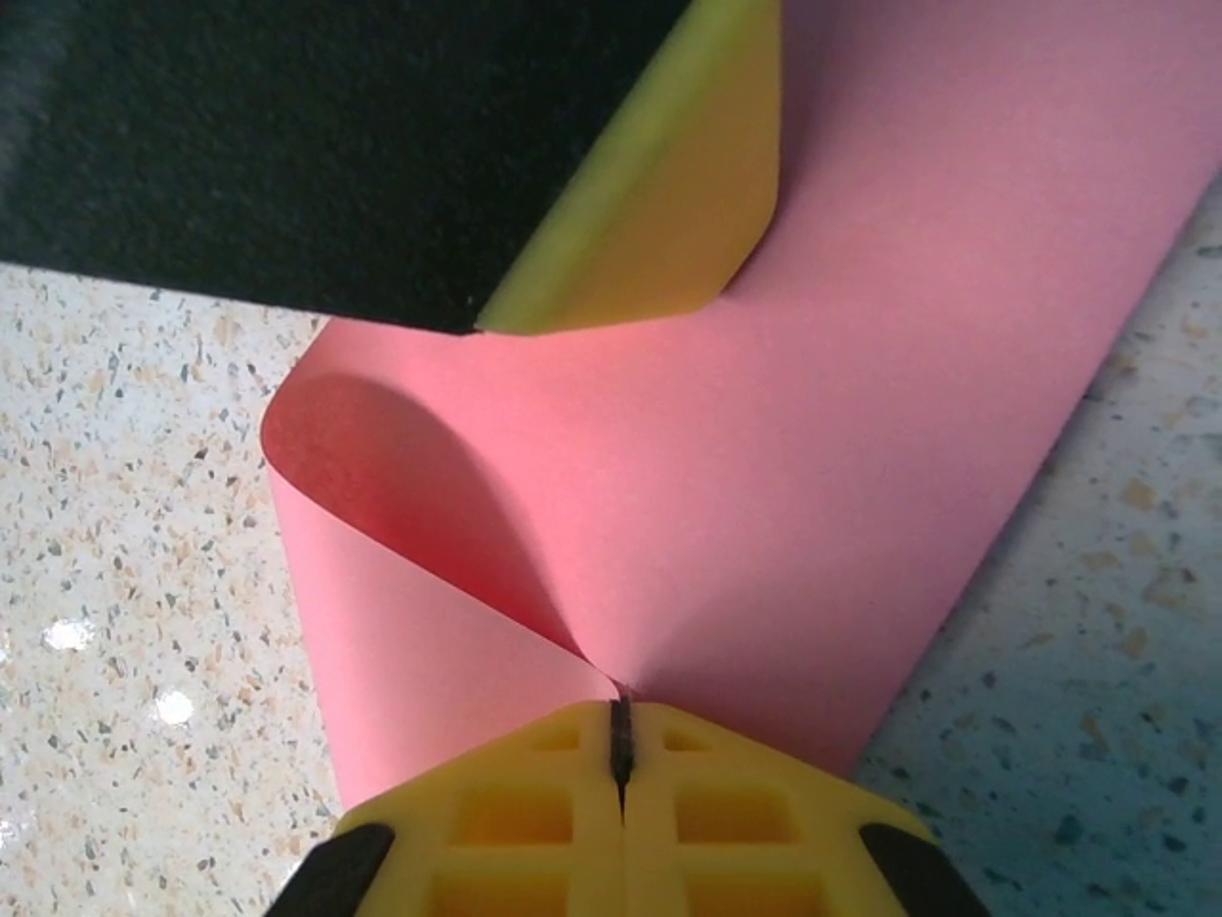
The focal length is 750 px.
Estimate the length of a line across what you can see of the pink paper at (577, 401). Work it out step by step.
True size ≈ 11.5 cm
Edges: (267, 422), (1095, 367)
Size in pixels = sqrt((1095 - 267)^2 + (422 - 367)^2) = 830 px
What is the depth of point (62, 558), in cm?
15.1
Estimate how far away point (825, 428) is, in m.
0.086
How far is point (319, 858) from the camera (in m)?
0.059
